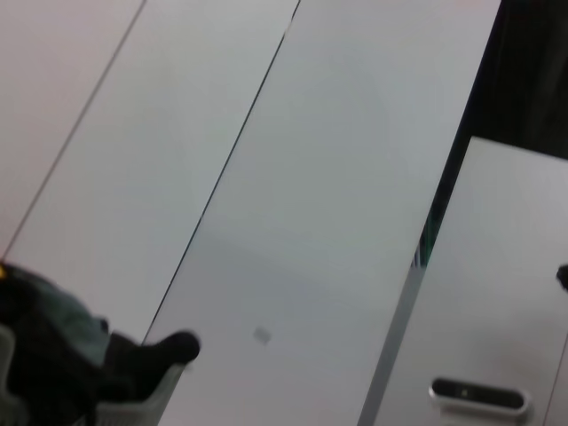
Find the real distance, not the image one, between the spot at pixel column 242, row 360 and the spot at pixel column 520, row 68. Roughly 362.8 centimeters
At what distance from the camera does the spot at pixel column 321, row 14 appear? Roughly 114.6 centimeters
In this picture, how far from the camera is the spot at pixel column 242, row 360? Roughly 94.7 centimeters
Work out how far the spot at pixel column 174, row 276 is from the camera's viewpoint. Roughly 99.5 centimeters
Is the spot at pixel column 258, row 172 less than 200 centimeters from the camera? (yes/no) Yes
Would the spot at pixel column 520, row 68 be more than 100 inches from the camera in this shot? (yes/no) Yes
